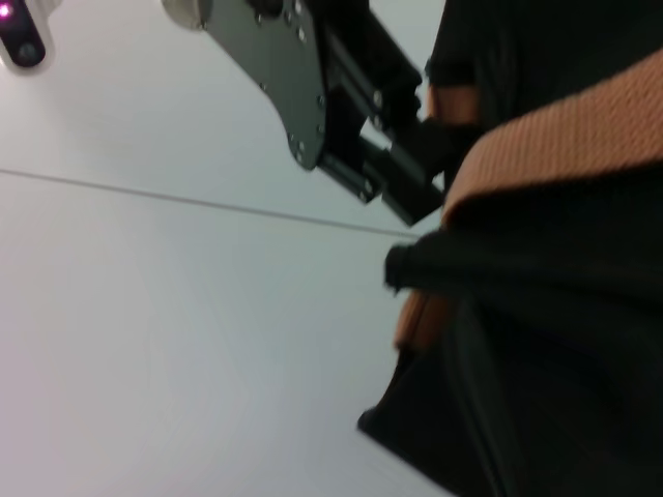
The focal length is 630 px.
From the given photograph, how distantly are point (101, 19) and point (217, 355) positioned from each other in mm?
476

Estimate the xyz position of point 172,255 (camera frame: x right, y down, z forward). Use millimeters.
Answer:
(-156, 4, 649)

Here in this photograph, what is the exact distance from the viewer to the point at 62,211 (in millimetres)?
682

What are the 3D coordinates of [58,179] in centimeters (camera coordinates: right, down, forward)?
(-29.2, -7.9, 70.1)

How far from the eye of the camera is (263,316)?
0.61 m

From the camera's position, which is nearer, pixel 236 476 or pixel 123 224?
pixel 236 476

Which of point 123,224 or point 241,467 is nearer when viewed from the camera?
point 241,467

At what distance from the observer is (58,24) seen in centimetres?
80.3

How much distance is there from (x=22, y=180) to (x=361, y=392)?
0.44 meters

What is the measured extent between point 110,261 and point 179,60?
0.27m

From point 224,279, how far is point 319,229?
10.9 cm

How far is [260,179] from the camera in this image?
68.0 centimetres

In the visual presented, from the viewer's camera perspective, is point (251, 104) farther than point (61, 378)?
Yes

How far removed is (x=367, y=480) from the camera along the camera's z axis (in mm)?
537

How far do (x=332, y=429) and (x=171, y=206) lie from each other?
291 mm

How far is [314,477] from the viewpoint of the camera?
1.775 ft

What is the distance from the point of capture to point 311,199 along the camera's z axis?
66.3 centimetres

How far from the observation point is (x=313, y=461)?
1.796 ft

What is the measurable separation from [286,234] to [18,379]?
289mm

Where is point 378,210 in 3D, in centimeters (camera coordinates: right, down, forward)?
(5.6, -4.2, 65.1)

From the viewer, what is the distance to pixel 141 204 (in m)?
0.68
